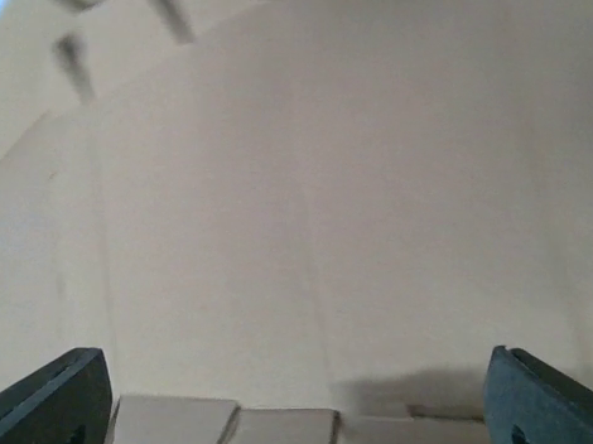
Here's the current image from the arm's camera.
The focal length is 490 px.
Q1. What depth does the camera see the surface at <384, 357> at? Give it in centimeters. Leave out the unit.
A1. 18.7

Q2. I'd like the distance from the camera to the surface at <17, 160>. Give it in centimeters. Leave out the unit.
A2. 36.0

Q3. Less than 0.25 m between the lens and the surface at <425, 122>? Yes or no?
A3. yes

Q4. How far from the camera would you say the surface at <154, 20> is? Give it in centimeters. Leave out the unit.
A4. 24.1

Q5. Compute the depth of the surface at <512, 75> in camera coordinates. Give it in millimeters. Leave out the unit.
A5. 157

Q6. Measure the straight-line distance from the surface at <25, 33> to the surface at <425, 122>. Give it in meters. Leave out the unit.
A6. 0.260

